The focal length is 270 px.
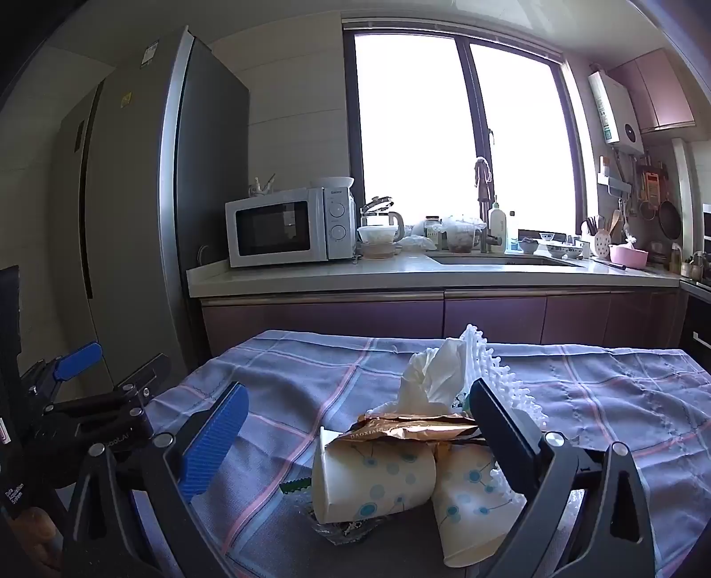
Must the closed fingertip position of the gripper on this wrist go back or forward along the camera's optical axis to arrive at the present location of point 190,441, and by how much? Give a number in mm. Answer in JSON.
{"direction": "back", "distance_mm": 65}

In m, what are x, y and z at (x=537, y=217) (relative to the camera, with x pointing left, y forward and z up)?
(-1.026, 1.247, 0.516)

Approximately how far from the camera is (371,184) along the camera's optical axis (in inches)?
49.26

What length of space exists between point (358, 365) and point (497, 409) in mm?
324

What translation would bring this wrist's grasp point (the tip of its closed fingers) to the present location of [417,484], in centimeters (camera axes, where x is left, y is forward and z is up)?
(-3.7, 1.8, -7.7)

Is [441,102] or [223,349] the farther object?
[441,102]

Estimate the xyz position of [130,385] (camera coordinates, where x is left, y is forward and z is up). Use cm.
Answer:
(12.6, 10.8, -4.3)

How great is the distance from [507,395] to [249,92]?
1588mm

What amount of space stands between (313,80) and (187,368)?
54.86 inches

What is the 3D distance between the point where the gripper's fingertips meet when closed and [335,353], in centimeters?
31.6

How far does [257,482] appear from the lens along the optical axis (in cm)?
19.5

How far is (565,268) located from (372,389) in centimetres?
82.2

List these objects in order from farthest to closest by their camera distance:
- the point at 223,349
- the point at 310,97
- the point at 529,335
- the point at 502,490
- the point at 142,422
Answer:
the point at 310,97 > the point at 223,349 > the point at 529,335 > the point at 502,490 > the point at 142,422

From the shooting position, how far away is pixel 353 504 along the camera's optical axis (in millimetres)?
128

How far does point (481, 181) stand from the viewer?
88.2 centimetres

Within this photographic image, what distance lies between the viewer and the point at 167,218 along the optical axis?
62.2cm

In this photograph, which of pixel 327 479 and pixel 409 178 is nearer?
pixel 327 479

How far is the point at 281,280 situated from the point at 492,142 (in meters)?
1.322

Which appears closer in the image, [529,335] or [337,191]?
[529,335]

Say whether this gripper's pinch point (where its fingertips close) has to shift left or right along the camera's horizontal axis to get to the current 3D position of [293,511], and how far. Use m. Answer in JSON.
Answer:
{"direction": "left", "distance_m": 0.052}

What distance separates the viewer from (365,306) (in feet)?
2.341

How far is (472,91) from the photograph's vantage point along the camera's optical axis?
1.049 m

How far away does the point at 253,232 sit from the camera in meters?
0.890

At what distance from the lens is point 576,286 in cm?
66.5

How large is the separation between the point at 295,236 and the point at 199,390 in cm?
64.9

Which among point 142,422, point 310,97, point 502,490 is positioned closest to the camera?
point 142,422

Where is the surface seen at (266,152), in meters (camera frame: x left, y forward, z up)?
(0.441, 1.120, 0.753)
